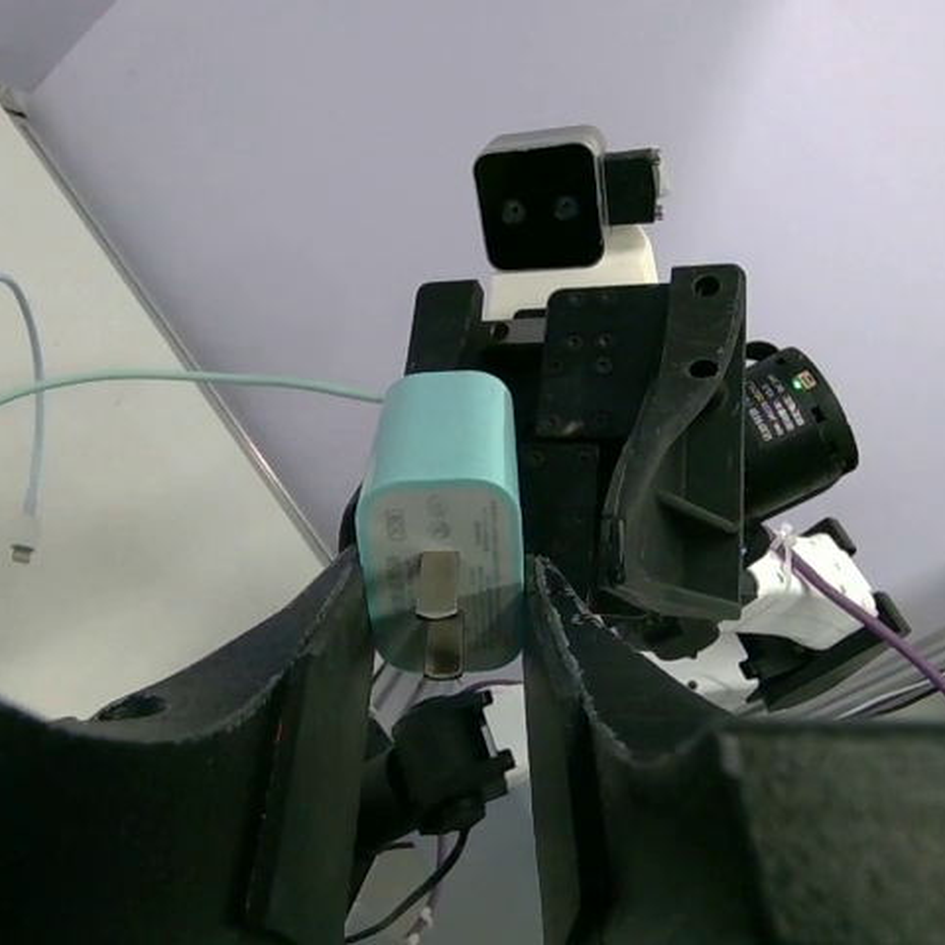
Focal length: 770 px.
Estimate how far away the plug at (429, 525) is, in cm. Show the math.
Actual size ≈ 2.7 cm
Endpoints: (357, 531), (520, 519)
Size in the image = √((520 - 357)² + (531 - 519)²) = 163 px
Distance = focal length · actual size / size in the image = 770 · 2.7 / 163 = 12.8 cm
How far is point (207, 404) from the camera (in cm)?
78.0
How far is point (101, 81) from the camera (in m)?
0.800
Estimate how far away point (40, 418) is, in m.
0.541
